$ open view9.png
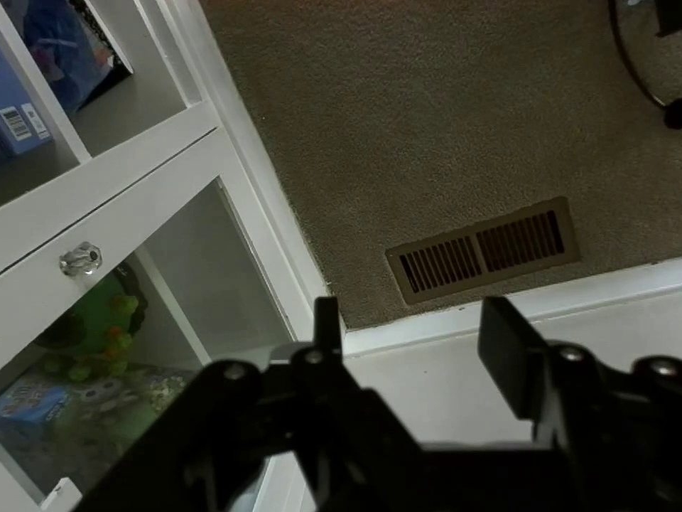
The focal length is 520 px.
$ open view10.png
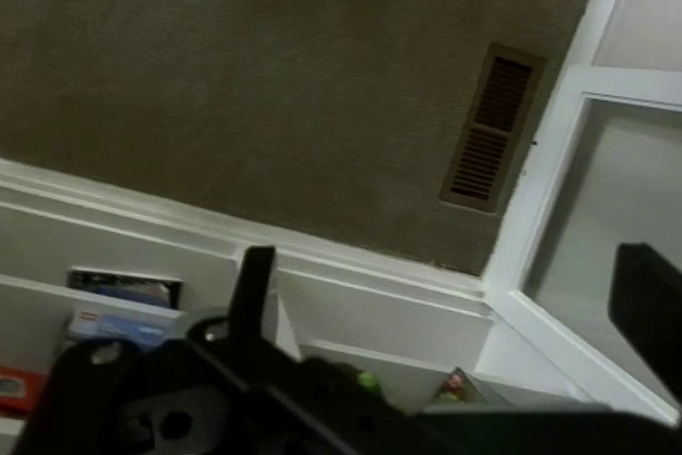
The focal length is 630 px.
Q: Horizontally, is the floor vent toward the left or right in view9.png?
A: right
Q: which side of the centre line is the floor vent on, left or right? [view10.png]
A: right
